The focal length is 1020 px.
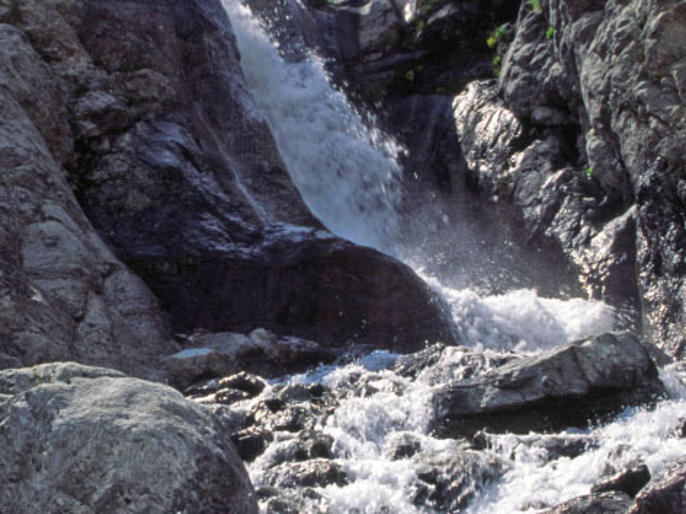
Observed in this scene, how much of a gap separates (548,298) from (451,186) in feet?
15.6

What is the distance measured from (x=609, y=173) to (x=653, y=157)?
145 cm

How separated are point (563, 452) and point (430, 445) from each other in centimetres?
136

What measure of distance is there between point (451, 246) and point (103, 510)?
14468mm

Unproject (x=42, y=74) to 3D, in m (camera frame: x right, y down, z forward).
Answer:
(-5.36, -3.27, 17.89)

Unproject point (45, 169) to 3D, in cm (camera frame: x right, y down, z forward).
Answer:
(-472, -140, 1598)

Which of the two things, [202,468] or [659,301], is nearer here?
[202,468]

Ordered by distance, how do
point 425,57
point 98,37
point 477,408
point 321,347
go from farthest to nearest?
point 425,57 > point 98,37 > point 321,347 > point 477,408

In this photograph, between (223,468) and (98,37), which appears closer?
(223,468)

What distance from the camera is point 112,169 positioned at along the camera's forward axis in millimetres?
17706

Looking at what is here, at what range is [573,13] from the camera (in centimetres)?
1914

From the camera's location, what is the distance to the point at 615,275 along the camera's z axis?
17.8 meters

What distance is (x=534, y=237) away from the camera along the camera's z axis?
19824 mm

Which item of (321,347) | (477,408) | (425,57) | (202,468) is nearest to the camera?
(202,468)

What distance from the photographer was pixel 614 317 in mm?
17265

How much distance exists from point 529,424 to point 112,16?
1287cm

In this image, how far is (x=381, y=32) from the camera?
26.3 m

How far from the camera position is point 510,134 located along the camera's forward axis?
21.6m

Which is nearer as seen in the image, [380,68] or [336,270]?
[336,270]

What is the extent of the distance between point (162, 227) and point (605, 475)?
9.87 meters

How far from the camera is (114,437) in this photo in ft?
27.3

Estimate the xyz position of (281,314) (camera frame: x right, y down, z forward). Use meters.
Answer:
(-1.00, 0.91, 16.50)

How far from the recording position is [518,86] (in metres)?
21.4
